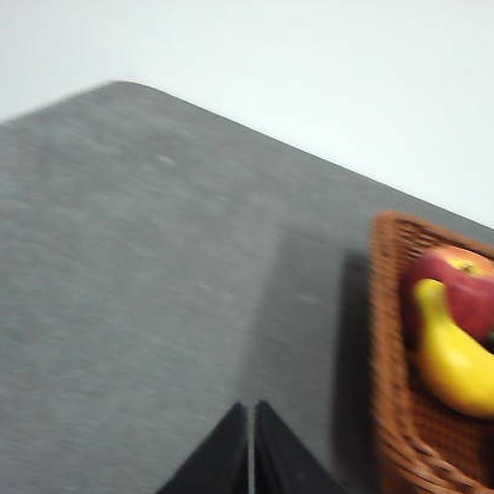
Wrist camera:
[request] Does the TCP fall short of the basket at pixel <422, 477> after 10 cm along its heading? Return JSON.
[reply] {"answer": false}
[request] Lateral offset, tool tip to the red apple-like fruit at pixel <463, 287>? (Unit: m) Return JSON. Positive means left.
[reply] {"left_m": -0.132}
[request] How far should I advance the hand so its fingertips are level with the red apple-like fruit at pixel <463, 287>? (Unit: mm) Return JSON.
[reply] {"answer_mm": 216}
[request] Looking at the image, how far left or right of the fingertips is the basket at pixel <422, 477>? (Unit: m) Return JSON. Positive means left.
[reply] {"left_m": -0.066}
